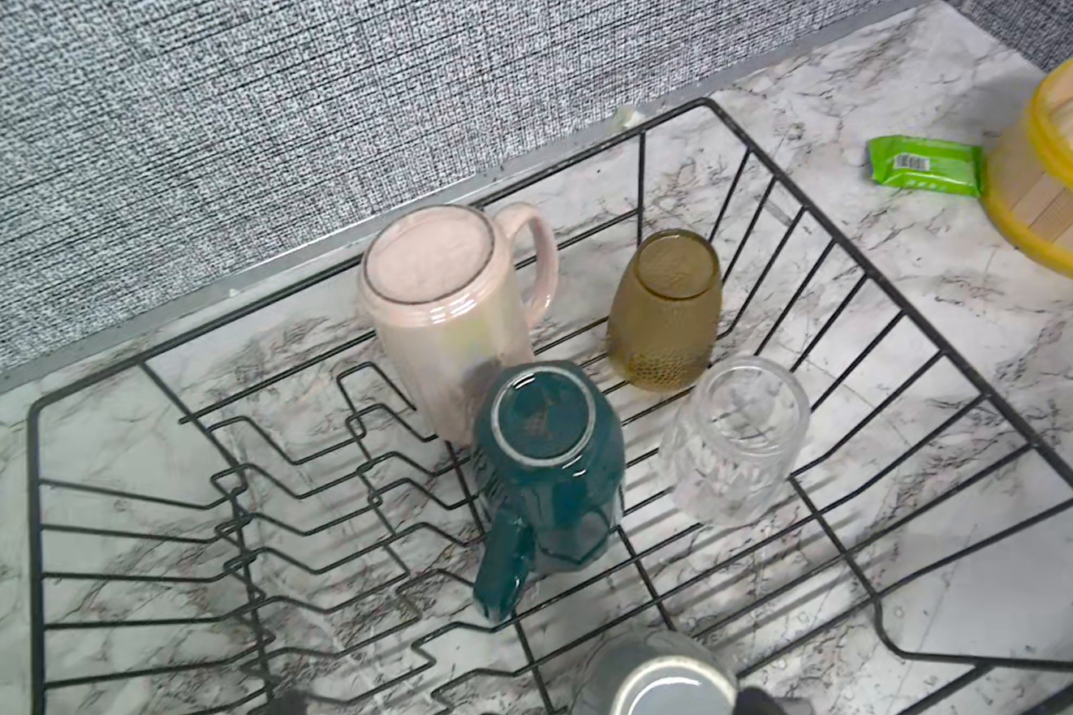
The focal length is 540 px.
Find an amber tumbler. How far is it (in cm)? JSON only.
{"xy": [665, 308], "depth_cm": 30.9}
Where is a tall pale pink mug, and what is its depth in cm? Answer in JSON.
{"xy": [454, 319], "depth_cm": 26.9}
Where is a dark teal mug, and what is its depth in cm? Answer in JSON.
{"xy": [547, 427], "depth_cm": 23.4}
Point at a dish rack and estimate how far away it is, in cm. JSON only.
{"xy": [260, 522], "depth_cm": 37.7}
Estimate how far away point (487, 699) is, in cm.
31.5
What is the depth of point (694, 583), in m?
0.322
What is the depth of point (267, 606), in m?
0.352
